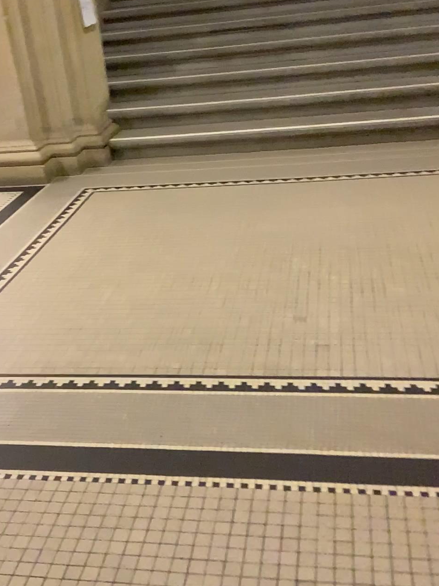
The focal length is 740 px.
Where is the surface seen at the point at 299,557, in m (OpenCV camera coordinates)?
(0.19, 0.64, 1.85)

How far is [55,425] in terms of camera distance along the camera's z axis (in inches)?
96.2

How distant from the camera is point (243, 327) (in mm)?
2939

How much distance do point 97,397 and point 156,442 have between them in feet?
1.17

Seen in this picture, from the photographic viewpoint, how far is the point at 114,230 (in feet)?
13.4

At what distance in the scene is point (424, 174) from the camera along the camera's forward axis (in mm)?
4495

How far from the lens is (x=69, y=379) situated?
8.81ft

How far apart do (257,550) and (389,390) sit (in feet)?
2.68

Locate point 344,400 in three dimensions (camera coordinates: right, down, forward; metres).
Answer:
(0.40, 0.35, 2.44)

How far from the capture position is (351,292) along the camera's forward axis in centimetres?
312

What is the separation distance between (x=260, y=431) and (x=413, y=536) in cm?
59

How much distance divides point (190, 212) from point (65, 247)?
30.5 inches

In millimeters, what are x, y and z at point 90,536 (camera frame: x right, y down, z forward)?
(-342, 643, 1969)

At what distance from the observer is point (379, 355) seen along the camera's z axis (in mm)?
2659

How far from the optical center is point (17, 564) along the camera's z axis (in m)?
1.90

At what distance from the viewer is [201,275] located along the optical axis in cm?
343
